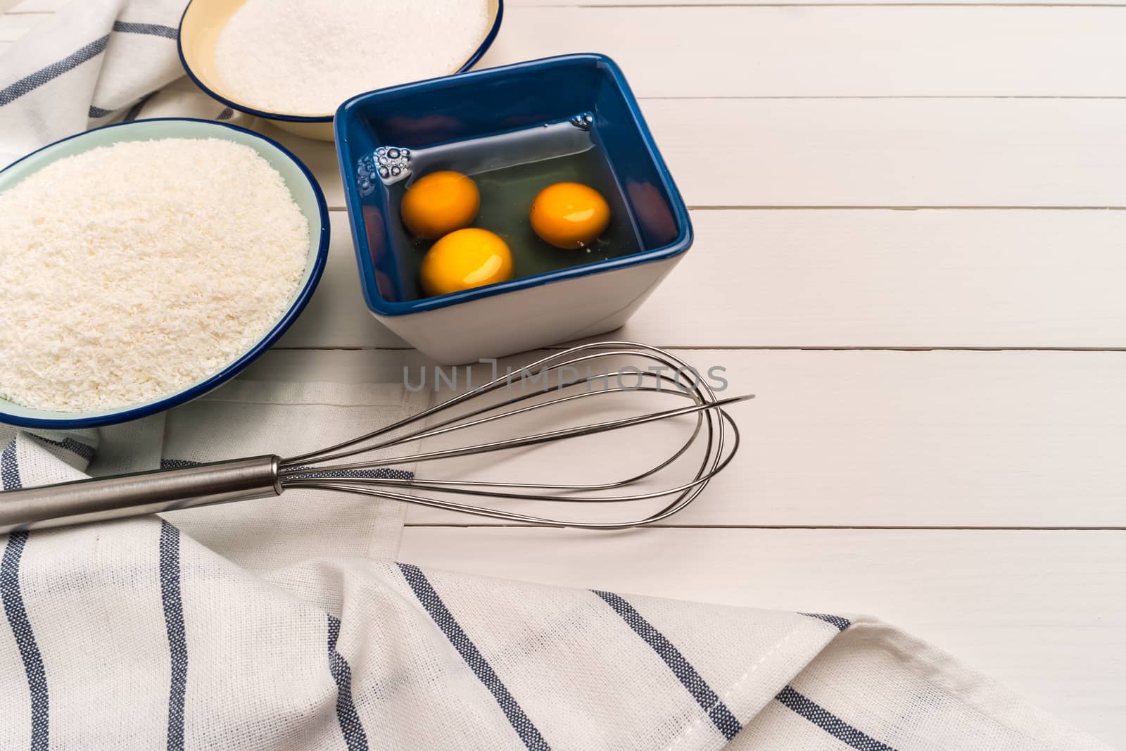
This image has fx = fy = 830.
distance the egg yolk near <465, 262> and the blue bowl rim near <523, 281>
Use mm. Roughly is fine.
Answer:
47 mm.
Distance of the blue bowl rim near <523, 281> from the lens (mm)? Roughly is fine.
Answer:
303 mm.
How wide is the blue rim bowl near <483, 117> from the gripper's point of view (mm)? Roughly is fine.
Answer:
139 mm.
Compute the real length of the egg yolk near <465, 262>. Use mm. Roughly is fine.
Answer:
39 mm.
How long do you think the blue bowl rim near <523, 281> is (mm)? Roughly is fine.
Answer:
118 mm.
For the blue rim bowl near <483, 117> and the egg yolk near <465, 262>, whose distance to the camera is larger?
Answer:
The blue rim bowl.
